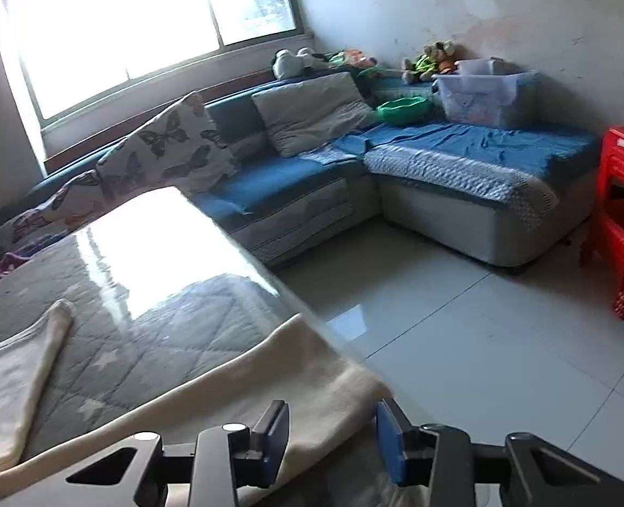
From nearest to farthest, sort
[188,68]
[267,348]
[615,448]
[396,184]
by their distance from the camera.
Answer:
[267,348]
[615,448]
[396,184]
[188,68]

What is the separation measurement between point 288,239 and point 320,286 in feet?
0.809

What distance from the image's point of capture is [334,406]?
0.522 ft

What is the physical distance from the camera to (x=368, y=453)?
14.9 cm

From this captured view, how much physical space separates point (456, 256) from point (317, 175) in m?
0.637

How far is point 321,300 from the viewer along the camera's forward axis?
143.9 cm

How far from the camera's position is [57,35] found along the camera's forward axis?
2.026m

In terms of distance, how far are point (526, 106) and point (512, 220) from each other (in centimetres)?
70.5

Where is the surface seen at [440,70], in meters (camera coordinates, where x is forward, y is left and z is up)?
(1.879, -0.644, 0.974)

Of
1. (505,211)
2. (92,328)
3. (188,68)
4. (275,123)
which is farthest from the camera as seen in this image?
(188,68)

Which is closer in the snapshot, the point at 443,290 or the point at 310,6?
the point at 443,290

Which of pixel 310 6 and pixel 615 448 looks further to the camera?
pixel 310 6

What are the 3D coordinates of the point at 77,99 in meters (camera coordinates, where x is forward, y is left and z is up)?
(2.268, 1.585, 1.099)

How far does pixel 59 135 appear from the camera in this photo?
2.167m

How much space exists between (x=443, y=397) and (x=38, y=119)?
9.121 feet

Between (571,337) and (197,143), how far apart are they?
5.799ft

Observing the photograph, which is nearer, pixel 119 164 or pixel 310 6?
pixel 119 164

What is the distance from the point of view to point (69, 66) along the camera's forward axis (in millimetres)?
2157

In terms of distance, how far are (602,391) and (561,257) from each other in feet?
2.099

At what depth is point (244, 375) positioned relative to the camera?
196 millimetres

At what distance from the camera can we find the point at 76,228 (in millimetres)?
1622

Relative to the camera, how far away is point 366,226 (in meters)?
1.839

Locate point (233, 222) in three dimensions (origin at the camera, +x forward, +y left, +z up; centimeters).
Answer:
(151.5, 29.9, 12.0)
